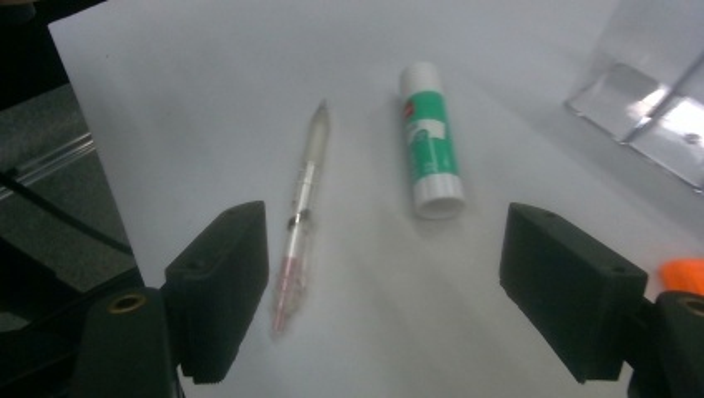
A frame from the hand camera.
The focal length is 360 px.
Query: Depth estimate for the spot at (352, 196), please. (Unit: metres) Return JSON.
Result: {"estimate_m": 0.210}
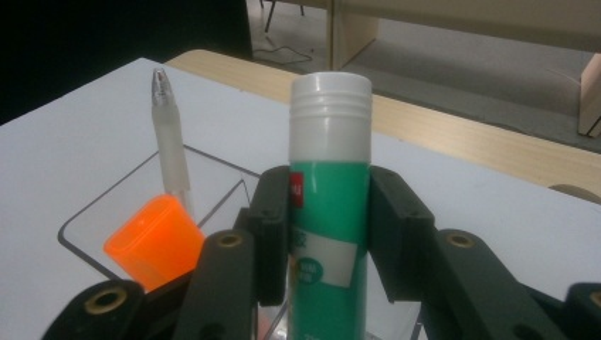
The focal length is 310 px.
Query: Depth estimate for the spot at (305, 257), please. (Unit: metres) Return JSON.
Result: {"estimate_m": 0.075}
